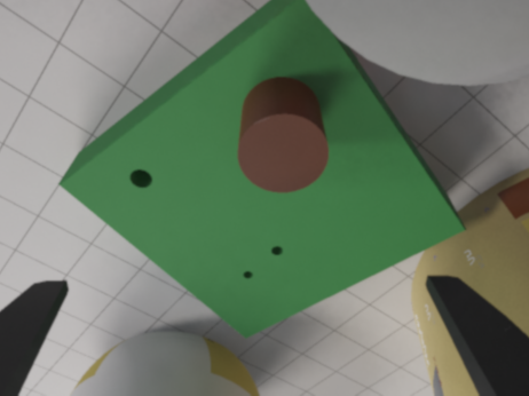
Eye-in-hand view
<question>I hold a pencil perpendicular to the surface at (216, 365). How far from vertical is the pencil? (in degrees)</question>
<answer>76°</answer>
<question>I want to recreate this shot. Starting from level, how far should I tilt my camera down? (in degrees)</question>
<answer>54°</answer>
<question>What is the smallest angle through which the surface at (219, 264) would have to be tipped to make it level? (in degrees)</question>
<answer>0°</answer>
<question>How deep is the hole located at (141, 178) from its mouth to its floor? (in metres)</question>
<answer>0.010 meters</answer>
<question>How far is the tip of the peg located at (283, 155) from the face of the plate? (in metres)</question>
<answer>0.026 meters</answer>
